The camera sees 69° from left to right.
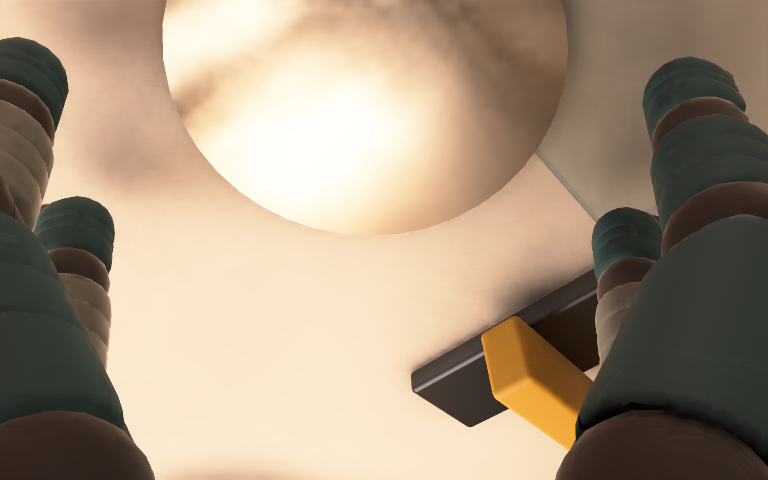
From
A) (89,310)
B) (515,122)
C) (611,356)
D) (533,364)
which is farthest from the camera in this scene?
(533,364)

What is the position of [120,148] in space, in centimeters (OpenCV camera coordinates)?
(-6.7, -2.3, 14.3)

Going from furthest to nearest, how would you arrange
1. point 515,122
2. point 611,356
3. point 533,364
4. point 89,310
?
point 533,364 → point 515,122 → point 89,310 → point 611,356

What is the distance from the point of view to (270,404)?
217 mm

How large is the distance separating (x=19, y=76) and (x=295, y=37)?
0.05 metres

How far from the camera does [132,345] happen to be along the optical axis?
0.630 feet

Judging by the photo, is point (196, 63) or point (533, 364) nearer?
point (196, 63)

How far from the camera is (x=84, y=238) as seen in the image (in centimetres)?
12.1

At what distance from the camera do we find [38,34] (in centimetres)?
12.4

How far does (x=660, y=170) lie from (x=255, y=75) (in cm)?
8.6

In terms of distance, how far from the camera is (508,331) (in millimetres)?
167

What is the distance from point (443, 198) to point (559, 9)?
5.4 cm

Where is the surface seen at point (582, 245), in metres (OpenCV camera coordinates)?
(0.059, 0.002, 0.169)

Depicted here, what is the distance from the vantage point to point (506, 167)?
0.470ft

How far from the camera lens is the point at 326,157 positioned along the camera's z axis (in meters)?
0.14

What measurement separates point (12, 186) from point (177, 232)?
8.4 cm

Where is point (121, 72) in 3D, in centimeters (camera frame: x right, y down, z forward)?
(-6.0, -3.9, 13.0)

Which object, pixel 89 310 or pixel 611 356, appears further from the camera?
pixel 89 310

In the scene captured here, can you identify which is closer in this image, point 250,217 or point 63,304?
point 63,304

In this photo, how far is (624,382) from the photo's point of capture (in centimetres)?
5.3

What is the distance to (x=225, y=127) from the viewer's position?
0.446ft

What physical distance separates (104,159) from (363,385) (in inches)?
4.66

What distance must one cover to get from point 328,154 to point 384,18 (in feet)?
0.12
